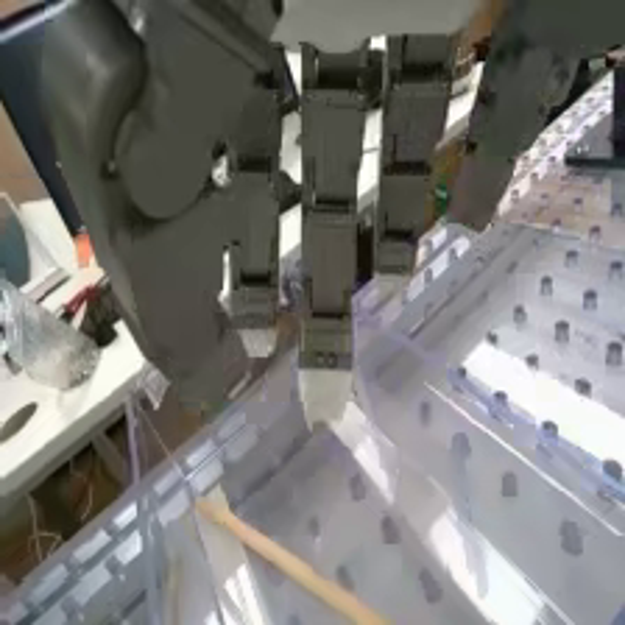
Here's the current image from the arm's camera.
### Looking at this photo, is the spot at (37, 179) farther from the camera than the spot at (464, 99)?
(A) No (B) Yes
B

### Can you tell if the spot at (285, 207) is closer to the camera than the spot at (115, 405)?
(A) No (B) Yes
A

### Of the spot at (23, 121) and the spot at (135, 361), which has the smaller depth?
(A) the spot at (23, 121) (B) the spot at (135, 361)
B

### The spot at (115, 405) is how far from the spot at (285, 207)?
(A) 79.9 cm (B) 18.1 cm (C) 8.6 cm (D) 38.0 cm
D

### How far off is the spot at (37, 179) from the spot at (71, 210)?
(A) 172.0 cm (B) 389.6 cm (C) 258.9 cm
A

